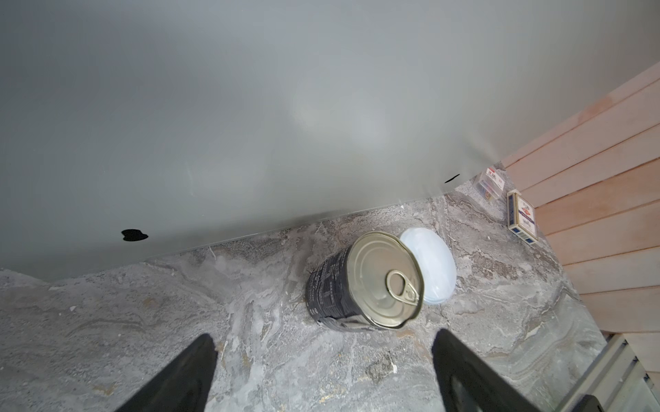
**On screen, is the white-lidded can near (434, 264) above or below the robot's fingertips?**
Above.

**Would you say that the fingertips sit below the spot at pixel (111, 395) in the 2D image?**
No.

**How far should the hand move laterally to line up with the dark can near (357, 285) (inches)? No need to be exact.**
1 in to the right.

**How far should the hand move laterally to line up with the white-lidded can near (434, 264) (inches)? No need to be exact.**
5 in to the right.

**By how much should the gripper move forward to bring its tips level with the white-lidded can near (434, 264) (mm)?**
128 mm.

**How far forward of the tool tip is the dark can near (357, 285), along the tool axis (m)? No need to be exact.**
0.07 m.

